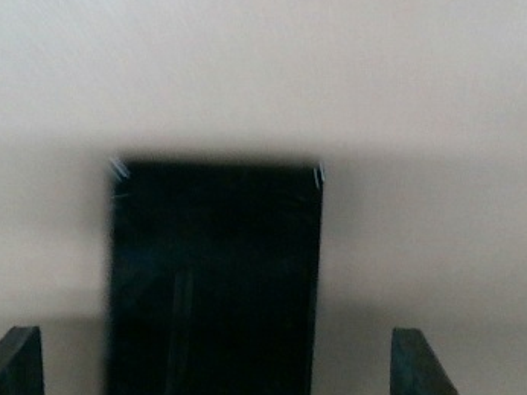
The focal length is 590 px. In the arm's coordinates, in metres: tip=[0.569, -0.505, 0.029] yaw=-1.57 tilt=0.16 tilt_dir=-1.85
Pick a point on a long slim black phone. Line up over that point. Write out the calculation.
Long slim black phone: pixel (212, 311)
Where the gripper would land: (212, 315)
Gap right in the image ≈ 0.000 m
Gap up in the image ≈ 0.001 m
Image right, in the arm's axes = (cos(yaw), sin(yaw)) = (cos(-1.57), sin(-1.57)) = (0.001, -1.000)
Image up, in the arm's axes = (-sin(yaw), cos(yaw)) = (1.000, 0.001)
Move = gap right × image right + gap up × image up = 0.000 × (0.001, -1.000) + 0.001 × (1.000, 0.001) = (0.001, 0.000) m
New position = tip + move = (0.569, -0.505) + (0.001, 0.000) = (0.570, -0.505) m
Length of the move = √(0.001² + 0.000²) = 0.001 m
Lined up to begin with (within 0.02 m)? 0.001 < 0.02, so yes
